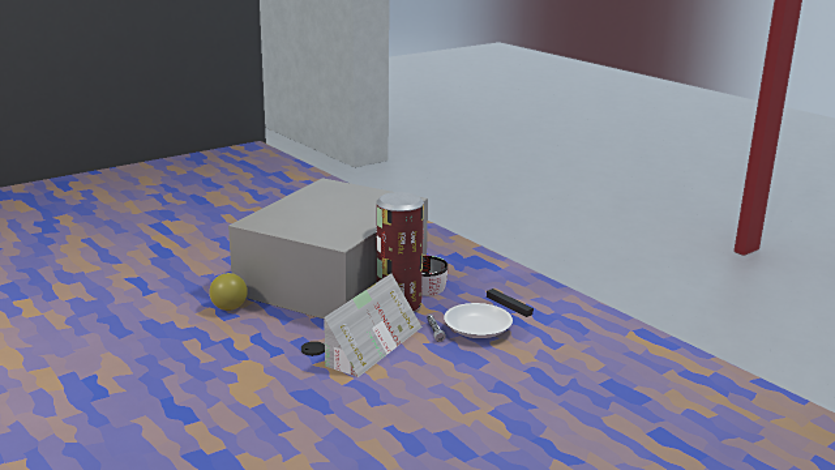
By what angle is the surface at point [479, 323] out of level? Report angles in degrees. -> ~1°
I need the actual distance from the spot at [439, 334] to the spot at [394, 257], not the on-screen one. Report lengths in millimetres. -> ~100 millimeters
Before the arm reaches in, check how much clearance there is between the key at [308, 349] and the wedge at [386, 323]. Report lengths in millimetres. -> ~16 millimeters
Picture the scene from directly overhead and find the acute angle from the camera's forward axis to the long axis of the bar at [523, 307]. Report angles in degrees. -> ~40°
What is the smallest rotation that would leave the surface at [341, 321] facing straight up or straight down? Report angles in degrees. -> ~54°
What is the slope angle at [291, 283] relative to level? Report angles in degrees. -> ~90°
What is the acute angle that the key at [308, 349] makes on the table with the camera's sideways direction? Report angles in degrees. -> ~57°
